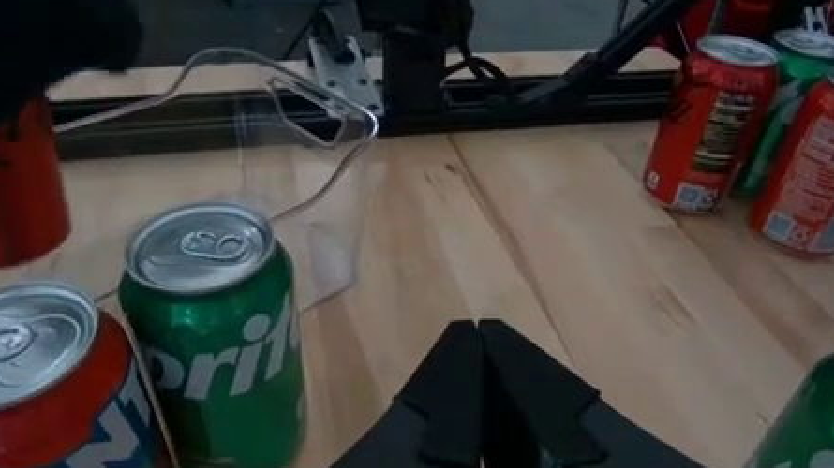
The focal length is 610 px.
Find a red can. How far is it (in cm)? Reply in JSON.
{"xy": [728, 81], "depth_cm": 40.8}
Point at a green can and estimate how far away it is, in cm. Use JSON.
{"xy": [207, 296], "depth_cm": 21.2}
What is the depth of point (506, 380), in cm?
8.0
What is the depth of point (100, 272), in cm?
39.3
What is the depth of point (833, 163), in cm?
39.1
